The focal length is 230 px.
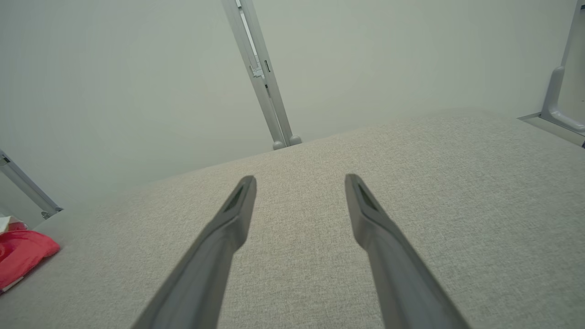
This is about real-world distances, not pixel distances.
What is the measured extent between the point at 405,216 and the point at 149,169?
867 millimetres

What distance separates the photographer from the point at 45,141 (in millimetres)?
728

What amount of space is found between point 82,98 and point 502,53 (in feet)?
4.489

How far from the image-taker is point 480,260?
186mm

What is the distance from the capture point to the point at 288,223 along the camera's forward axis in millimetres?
275

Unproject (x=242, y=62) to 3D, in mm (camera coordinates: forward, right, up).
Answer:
(667, -147, 301)

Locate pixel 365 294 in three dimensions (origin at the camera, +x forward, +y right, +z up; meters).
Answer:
(0.189, 0.062, -0.111)

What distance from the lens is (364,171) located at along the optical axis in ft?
1.055

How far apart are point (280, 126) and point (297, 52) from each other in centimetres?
24.0

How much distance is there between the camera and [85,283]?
0.280 m

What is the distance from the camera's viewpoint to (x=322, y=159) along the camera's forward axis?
379 mm

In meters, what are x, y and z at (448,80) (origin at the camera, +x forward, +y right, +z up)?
(0.753, 0.531, 0.282)

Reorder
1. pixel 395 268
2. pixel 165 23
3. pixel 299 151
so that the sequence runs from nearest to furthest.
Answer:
pixel 395 268 < pixel 299 151 < pixel 165 23

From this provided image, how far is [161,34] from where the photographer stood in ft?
2.005

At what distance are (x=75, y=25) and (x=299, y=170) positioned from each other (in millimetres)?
746

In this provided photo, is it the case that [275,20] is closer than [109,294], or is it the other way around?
[109,294]

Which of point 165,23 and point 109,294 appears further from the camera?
point 165,23

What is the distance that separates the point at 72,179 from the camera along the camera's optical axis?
80.9 centimetres

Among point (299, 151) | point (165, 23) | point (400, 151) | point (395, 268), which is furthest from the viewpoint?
point (165, 23)

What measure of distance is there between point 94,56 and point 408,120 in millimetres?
842

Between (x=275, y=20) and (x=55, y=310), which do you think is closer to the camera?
(x=55, y=310)

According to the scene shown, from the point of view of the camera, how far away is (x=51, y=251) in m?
0.351

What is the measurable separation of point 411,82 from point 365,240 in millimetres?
811
